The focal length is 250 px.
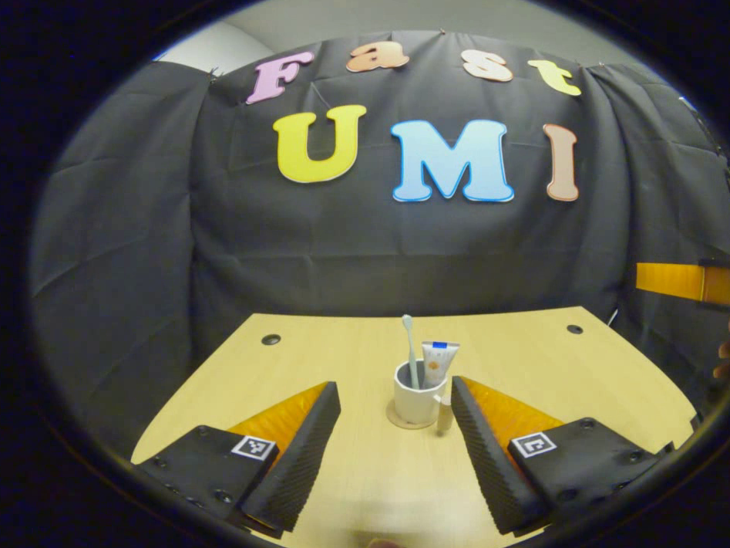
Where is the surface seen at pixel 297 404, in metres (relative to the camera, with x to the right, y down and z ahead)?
(-0.038, 0.076, 0.109)

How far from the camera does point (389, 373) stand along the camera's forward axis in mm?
508

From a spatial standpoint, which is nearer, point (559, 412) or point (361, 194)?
point (559, 412)

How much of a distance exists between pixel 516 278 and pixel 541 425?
815 mm

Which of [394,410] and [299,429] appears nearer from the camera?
[299,429]

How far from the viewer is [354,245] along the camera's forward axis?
0.803m

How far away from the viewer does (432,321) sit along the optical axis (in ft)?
2.356

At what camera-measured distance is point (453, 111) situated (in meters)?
0.592

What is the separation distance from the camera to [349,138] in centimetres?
67.8

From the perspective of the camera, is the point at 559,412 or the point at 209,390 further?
the point at 209,390

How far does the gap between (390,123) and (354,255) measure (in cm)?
50.5

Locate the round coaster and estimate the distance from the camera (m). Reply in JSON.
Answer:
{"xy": [395, 421], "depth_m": 0.365}

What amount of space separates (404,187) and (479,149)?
0.914 feet

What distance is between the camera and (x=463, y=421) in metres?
0.100

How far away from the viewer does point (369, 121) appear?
2.096ft

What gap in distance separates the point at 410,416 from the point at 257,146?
40.10 inches

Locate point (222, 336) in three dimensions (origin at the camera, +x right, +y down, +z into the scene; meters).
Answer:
(-0.747, 0.358, 1.086)

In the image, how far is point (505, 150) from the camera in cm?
58.7

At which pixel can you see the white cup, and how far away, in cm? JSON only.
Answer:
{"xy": [418, 400], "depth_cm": 32.9}
